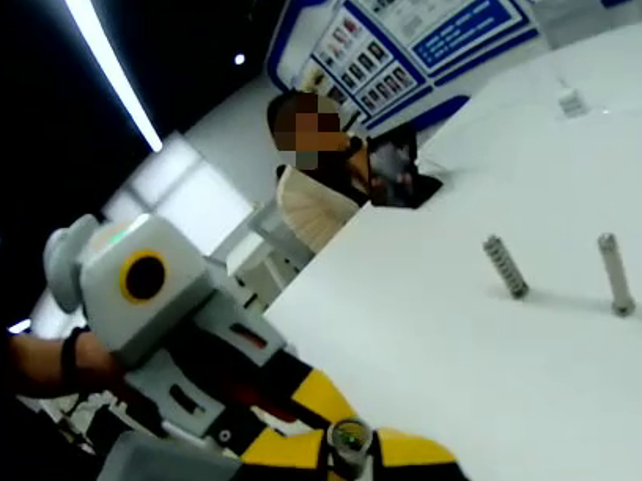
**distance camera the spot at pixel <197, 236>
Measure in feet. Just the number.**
14.1

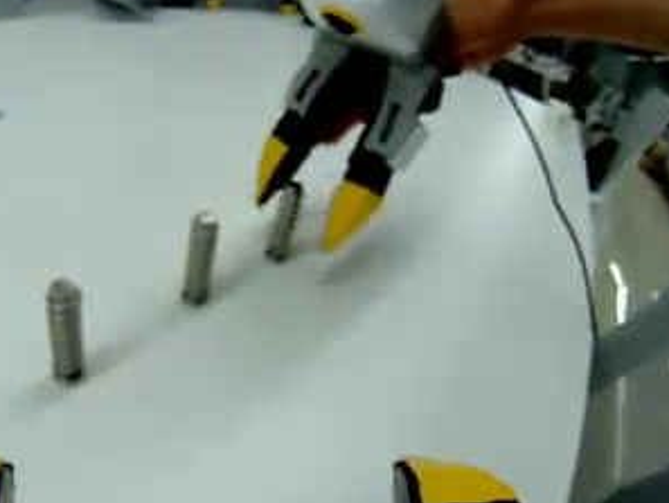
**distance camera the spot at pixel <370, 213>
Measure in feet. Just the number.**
1.0

